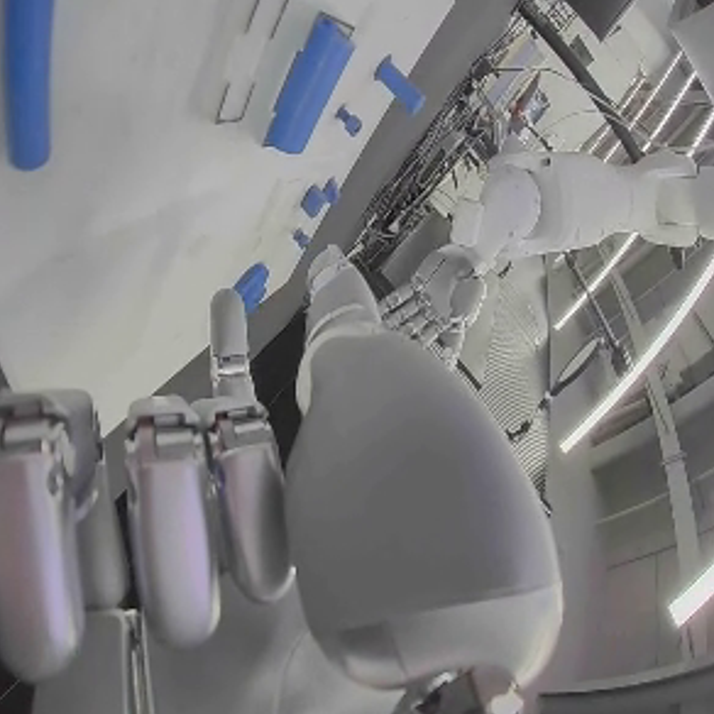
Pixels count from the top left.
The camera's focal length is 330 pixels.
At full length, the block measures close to 6.4 centimetres.
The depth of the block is 14.4 centimetres.
